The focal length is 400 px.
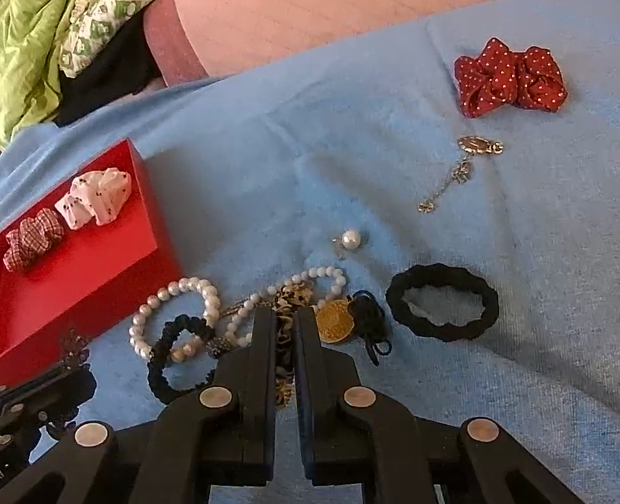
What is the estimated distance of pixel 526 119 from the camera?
0.255 metres

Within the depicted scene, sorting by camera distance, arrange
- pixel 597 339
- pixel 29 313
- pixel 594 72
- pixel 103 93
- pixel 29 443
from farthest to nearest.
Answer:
pixel 103 93
pixel 29 313
pixel 594 72
pixel 597 339
pixel 29 443

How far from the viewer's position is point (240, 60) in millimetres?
547

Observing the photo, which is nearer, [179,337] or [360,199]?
[179,337]

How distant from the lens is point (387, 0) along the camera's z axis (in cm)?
46.4

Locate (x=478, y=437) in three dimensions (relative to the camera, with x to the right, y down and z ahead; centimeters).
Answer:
(3.3, 3.7, 6.7)

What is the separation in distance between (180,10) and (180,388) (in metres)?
0.552

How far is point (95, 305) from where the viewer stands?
0.844ft

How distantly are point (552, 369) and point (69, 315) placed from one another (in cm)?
30.0

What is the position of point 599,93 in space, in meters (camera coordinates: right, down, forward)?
(0.234, -0.117, 0.237)

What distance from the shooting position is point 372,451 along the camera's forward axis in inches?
2.62

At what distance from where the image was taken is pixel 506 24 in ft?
1.181

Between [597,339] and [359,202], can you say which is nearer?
[597,339]

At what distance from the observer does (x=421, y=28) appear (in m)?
0.423

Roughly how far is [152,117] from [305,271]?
405 mm

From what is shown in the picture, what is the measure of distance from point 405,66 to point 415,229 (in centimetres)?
22.0

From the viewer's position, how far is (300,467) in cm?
16.7

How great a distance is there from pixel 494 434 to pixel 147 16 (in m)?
0.706

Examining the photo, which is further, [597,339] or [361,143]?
[361,143]

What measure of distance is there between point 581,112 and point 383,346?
22.8 cm

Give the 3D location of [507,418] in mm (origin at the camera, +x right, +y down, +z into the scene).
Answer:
(83, 71, 143)

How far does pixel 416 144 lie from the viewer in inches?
11.24

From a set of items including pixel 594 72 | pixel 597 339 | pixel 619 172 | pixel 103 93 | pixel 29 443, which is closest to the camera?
pixel 29 443
